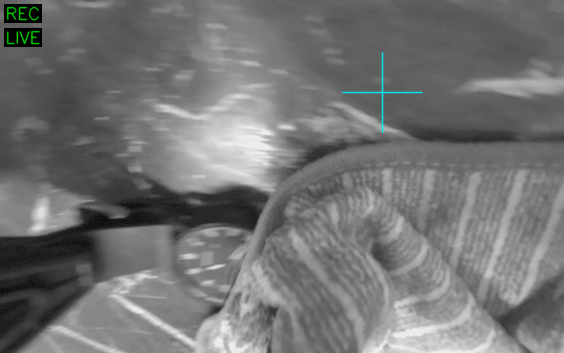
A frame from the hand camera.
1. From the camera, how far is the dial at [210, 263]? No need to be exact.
Roughly 102 mm
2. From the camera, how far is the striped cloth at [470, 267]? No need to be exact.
Roughly 87 mm
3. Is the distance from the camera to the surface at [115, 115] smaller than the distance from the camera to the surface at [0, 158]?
Yes
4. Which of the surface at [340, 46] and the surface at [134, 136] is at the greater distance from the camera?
The surface at [134, 136]
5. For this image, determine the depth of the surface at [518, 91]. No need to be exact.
Roughly 67 mm
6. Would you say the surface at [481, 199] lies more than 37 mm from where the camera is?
Yes
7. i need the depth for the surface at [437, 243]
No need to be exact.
Roughly 86 mm
